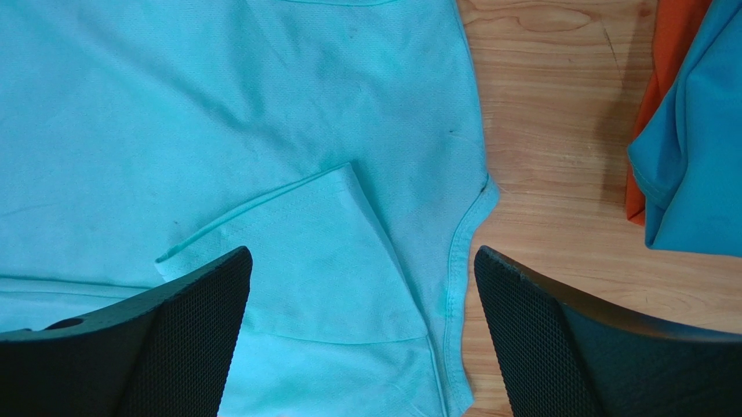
Input: State the distance between the gripper fingertips and the cloth seen at <686, 148>.
Output: About 0.180 meters.
